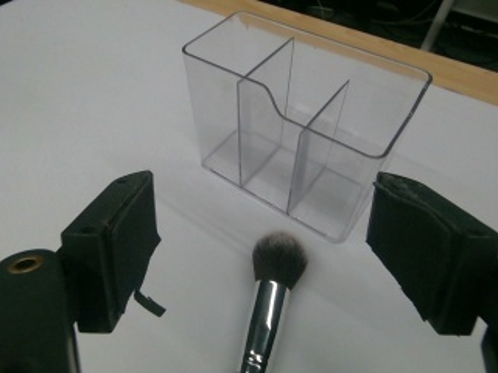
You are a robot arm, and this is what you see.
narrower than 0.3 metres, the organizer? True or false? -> True
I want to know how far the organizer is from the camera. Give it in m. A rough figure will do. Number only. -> 0.24
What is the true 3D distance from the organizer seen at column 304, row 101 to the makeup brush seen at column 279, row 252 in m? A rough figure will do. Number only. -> 0.11
